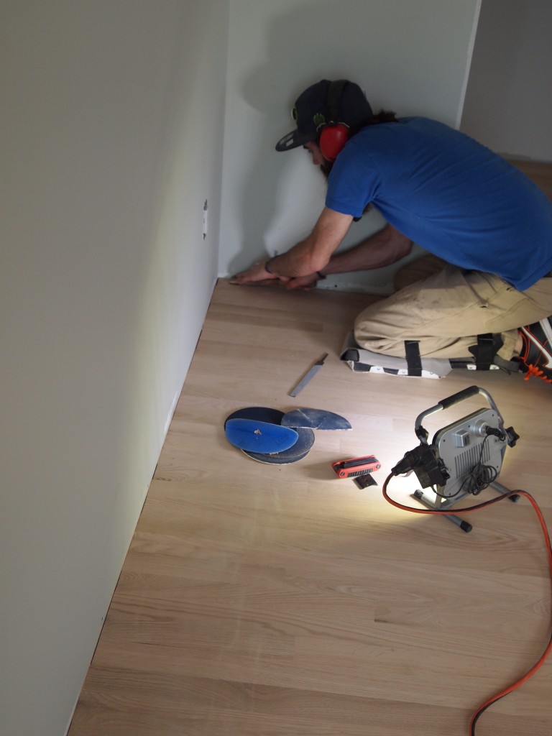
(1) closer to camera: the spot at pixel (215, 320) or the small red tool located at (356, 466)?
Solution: Looks like the small red tool located at (356, 466).
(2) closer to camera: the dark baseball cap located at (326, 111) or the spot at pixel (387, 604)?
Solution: Looks like the spot at pixel (387, 604).
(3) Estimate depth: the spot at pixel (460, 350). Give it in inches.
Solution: The camera is 102.9 in from the spot at pixel (460, 350).
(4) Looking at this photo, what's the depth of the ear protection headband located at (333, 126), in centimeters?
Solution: The ear protection headband located at (333, 126) sits about 242.6 cm away.
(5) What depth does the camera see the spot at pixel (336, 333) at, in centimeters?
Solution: 274.3 cm from the camera.
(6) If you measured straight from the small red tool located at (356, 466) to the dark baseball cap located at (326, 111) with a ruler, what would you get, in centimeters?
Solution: roughly 91.0 cm
